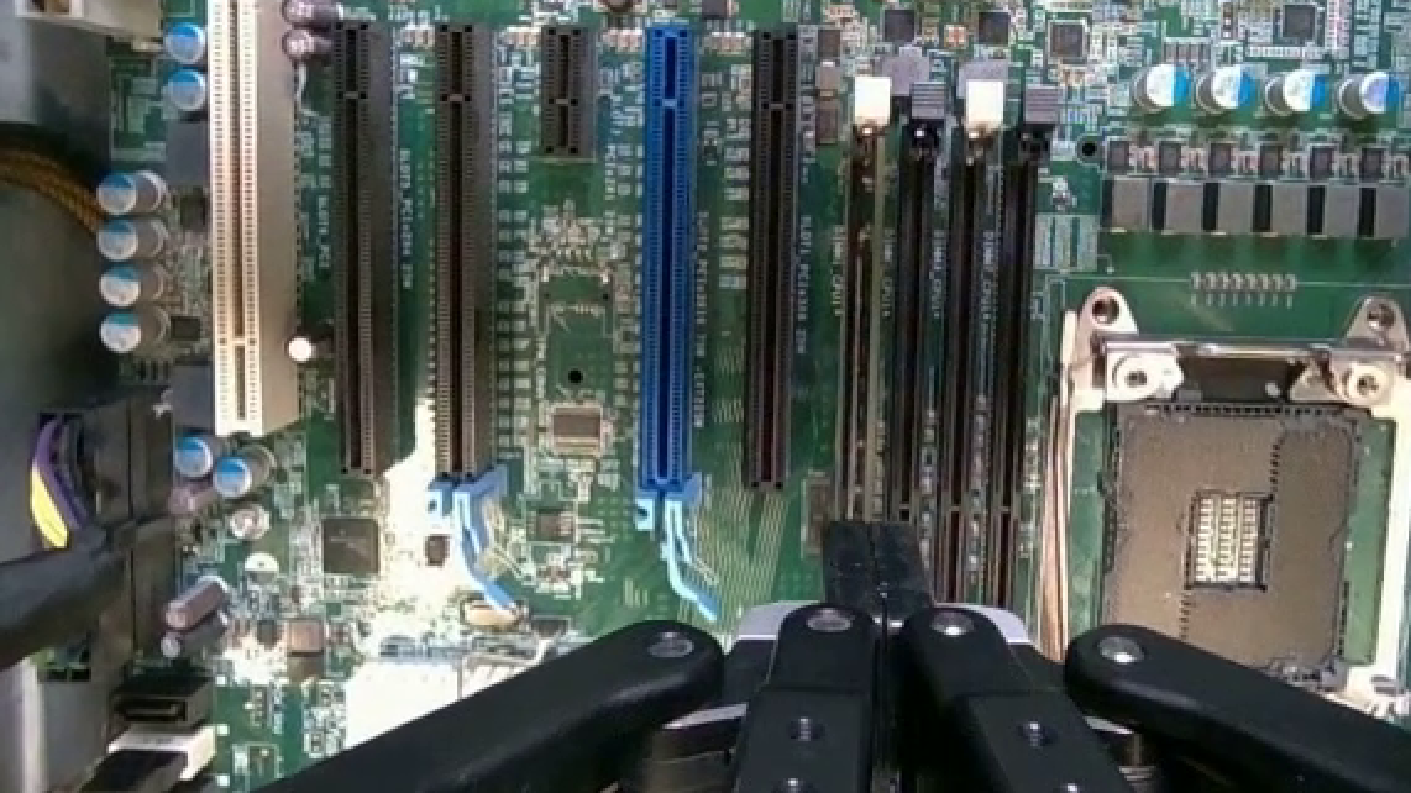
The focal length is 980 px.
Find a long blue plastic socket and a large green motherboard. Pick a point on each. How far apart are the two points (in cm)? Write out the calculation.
Long blue plastic socket: pixel (668, 268), depth ≈ 19.1 cm
Large green motherboard: pixel (579, 329), depth ≈ 19.7 cm
Difference across the image ≈ 2.2 cm
Depth difference = 19.7 - 19.1 = 0.6 cm
Straight-line distance = √(difference across the image² + depth difference²) = √(2.2² + 0.6²) = 2.3 cm
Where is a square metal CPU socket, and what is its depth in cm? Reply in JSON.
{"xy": [1251, 510], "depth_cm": 19.7}
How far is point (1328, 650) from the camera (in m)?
0.200
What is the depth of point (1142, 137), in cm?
19.2
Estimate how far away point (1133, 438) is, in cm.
19.6
